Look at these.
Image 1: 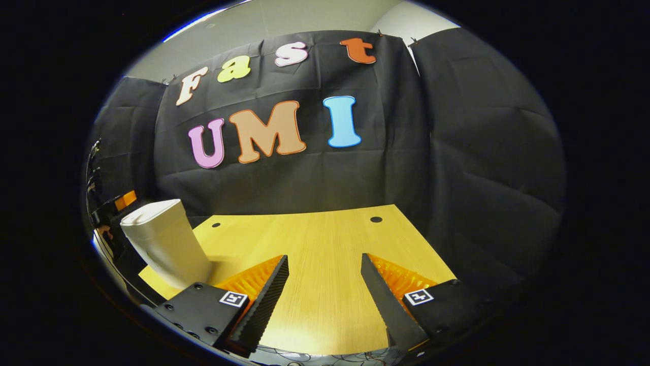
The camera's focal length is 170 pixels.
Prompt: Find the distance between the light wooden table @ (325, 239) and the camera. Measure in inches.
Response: 25.7 in.

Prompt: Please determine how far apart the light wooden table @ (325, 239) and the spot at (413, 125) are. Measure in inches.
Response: 31.9 in.

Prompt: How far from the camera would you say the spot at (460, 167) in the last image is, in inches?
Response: 22.7 in.

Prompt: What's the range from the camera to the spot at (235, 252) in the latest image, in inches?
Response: 22.4 in.

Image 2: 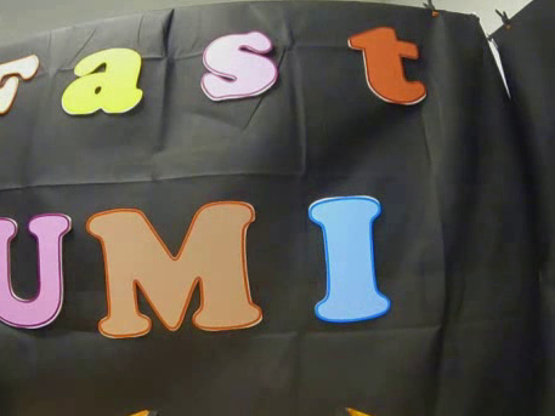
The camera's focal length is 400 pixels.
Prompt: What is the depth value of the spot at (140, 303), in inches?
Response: 32.2 in.

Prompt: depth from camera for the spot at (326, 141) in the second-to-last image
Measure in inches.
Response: 31.8 in.

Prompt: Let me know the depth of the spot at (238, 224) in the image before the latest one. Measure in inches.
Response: 32.3 in.

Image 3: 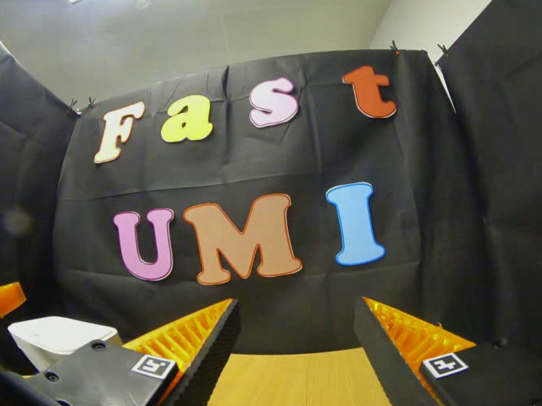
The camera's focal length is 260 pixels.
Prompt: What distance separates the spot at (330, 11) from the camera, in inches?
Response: 68.5 in.

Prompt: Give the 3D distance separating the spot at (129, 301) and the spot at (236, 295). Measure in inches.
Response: 17.1 in.

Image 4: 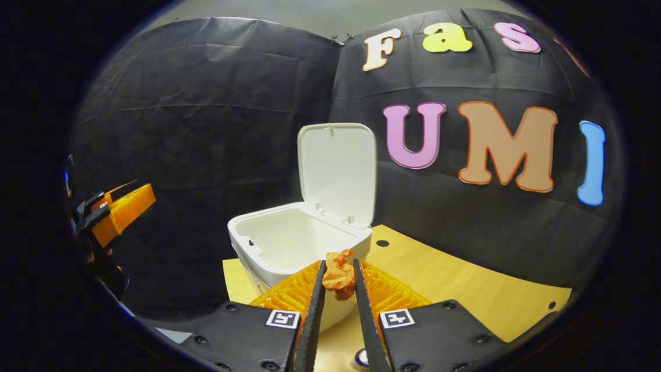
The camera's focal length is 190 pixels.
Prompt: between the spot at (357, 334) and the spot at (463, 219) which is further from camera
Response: The spot at (463, 219).

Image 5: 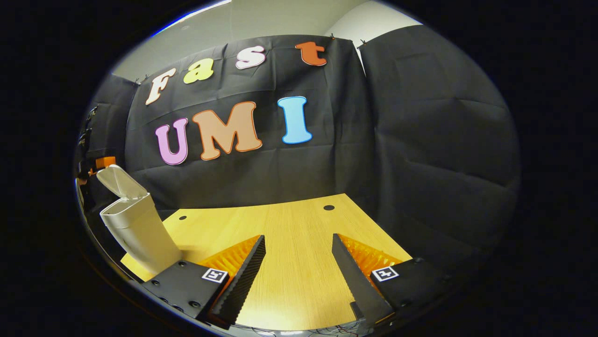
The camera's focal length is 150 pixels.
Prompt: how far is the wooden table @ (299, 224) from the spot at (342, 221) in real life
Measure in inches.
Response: 7.6 in.

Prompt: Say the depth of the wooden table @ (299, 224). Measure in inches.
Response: 25.9 in.

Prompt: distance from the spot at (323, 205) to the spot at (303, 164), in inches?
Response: 11.3 in.

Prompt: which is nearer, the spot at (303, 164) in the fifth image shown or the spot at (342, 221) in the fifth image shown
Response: The spot at (342, 221) in the fifth image shown.

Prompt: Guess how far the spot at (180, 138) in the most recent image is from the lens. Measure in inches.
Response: 27.5 in.

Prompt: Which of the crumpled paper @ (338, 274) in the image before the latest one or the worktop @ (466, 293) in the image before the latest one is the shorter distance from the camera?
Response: The crumpled paper.

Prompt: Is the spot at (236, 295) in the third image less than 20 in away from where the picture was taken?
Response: No.

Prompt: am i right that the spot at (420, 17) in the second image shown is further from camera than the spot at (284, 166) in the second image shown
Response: Yes.

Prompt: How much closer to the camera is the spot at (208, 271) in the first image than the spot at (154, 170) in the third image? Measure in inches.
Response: 20.6 in.

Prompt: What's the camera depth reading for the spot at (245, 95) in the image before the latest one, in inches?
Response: 33.2 in.

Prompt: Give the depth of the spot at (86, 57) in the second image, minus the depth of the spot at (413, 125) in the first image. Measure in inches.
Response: 9.5 in.

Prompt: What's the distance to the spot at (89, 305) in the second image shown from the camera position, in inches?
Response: 31.3 in.

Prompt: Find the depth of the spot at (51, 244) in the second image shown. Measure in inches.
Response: 31.8 in.

